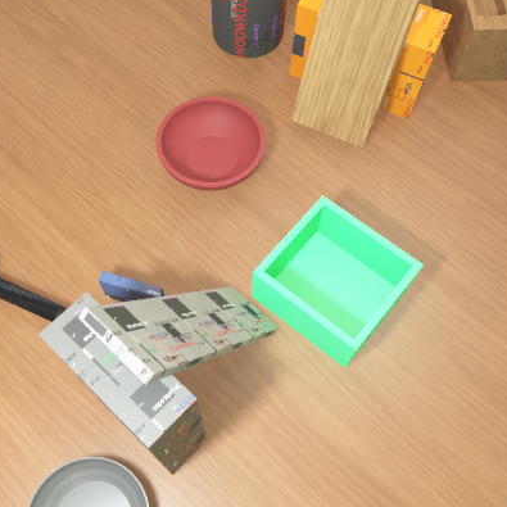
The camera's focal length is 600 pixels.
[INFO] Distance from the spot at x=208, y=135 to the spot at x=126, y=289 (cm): 18.7
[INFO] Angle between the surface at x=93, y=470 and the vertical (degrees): 44
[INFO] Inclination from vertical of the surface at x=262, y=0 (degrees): 0
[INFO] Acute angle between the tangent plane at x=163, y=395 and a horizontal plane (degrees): 0
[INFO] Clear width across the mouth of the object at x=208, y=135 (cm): 9.0
